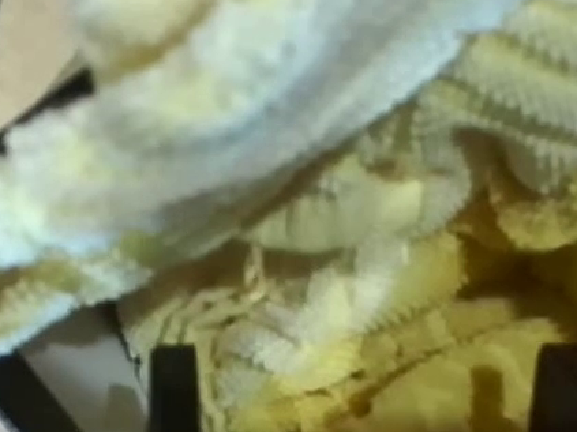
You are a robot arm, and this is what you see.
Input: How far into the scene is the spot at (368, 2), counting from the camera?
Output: Approximately 132 mm.
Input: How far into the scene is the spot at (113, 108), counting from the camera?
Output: Approximately 129 mm.
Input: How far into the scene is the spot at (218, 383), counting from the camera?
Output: Approximately 175 mm.
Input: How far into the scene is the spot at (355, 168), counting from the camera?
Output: Approximately 160 mm.
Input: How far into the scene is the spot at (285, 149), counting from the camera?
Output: Approximately 141 mm.
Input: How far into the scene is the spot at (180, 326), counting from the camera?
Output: Approximately 180 mm.
